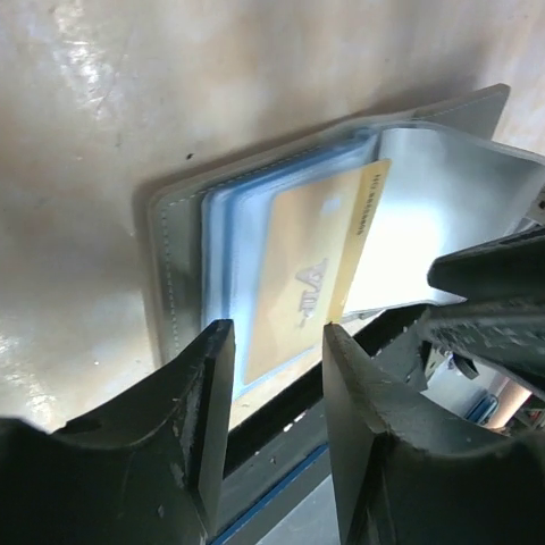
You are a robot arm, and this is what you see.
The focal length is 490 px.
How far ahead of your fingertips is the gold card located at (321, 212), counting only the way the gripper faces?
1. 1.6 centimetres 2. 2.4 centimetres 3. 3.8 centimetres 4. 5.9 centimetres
3

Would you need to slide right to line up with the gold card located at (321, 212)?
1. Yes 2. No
1

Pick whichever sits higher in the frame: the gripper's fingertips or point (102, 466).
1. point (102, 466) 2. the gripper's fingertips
2

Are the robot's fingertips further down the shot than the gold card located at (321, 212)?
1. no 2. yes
2

